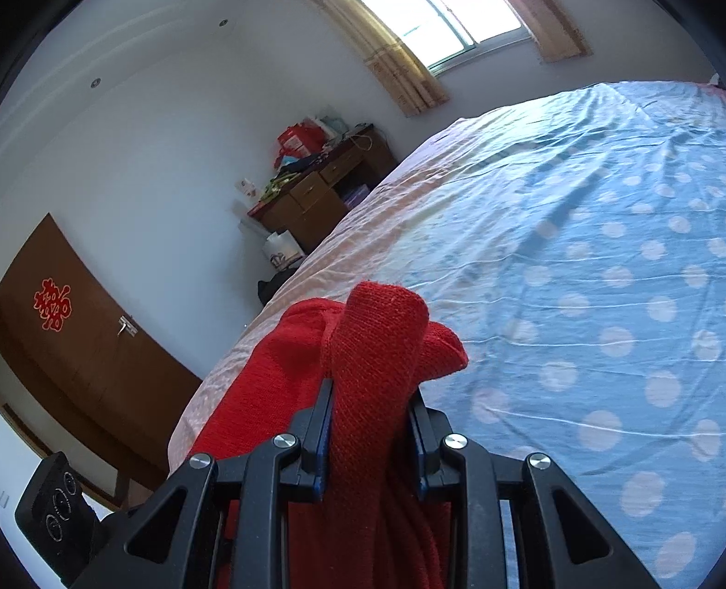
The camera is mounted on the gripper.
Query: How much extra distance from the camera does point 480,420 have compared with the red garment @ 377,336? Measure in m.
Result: approximately 0.08 m
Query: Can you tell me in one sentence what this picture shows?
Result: A black gripper holds a piece of red fabric in a bedroom, with a bed, a wooden desk, a door and a curtained window in view.
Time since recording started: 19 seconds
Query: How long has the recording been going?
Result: The recording has been going for 19 seconds.
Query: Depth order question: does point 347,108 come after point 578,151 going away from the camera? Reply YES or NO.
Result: YES
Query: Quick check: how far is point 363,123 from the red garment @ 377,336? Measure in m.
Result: approximately 2.56 m
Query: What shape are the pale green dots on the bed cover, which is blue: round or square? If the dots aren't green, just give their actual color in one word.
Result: White
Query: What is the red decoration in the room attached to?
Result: The red decoration is on the brown door.
